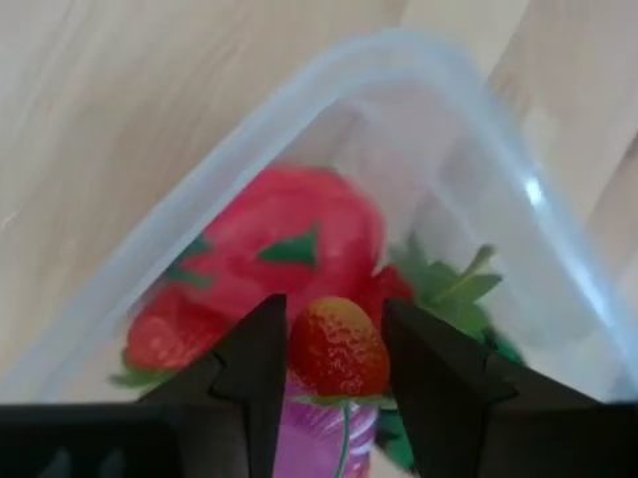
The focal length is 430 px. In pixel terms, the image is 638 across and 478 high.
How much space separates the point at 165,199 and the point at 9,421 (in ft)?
0.39

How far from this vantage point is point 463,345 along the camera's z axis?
0.08m

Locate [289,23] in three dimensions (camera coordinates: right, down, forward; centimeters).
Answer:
(-1.1, -7.5, 15.0)

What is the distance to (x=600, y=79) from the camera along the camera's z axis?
0.681ft

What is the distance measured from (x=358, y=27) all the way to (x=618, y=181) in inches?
6.39

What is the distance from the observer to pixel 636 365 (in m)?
0.27

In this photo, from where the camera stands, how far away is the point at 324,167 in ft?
0.55

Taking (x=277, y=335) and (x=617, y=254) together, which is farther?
(x=617, y=254)

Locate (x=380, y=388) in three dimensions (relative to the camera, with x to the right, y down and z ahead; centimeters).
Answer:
(1.4, 3.4, 9.9)

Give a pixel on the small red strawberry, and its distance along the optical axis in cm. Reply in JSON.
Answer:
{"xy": [338, 331], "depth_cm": 10.3}

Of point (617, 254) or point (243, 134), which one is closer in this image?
point (243, 134)

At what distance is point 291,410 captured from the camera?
133 millimetres

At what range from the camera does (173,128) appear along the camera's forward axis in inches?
5.63

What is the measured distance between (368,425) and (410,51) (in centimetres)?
13.9

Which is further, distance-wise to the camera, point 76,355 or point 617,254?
point 617,254

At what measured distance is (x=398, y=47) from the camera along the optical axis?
0.17m

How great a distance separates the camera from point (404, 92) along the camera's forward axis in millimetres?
173

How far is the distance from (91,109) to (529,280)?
0.680 ft
